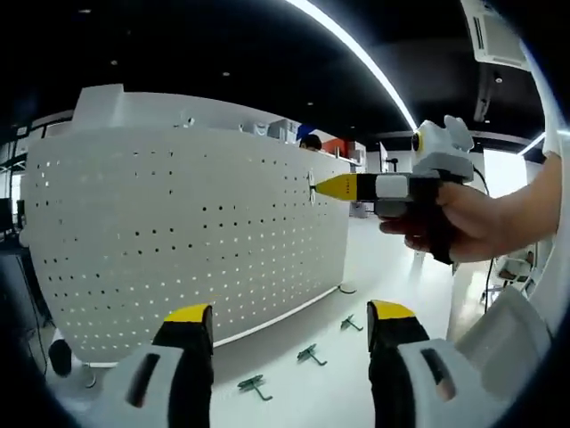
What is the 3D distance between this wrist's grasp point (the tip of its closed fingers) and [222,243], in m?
0.184

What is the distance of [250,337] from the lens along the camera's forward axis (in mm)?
318

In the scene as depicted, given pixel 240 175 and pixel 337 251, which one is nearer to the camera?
pixel 240 175

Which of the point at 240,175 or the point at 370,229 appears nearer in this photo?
the point at 240,175

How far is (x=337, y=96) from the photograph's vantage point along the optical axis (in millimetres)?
2801

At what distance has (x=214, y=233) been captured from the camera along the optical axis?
268mm

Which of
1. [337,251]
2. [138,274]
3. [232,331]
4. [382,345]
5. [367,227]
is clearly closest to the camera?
[382,345]

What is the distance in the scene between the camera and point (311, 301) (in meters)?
0.456

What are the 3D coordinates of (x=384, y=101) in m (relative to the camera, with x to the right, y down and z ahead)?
(1.877, -2.274, 2.798)

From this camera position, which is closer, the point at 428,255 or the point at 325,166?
the point at 325,166

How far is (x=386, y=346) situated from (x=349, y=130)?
4889 millimetres

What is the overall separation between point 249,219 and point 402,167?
18.494 ft

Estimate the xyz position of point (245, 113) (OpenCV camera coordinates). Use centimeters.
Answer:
(-70.8, -173.6, 274.0)

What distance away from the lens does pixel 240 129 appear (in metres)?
2.298

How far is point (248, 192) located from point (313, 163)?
173 mm

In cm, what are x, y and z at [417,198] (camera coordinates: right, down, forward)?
(11.8, -1.8, 14.2)

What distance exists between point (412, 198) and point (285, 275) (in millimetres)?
297

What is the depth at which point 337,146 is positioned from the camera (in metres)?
3.839

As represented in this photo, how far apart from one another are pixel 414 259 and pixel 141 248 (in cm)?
95.9

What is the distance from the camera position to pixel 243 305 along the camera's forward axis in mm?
317

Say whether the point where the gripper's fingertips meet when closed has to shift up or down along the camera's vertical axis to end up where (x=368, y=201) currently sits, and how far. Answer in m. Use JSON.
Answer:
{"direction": "up", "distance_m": 0.068}

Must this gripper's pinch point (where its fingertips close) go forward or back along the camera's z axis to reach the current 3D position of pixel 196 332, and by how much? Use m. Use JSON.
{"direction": "back", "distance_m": 0.055}

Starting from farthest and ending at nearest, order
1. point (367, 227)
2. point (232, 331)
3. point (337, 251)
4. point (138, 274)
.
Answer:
1. point (367, 227)
2. point (337, 251)
3. point (232, 331)
4. point (138, 274)

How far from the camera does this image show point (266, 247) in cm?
33.9

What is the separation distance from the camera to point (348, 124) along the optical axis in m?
3.834

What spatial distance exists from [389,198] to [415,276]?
597 millimetres

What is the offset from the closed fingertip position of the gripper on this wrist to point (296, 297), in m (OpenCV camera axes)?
(0.022, 0.134, 0.288)
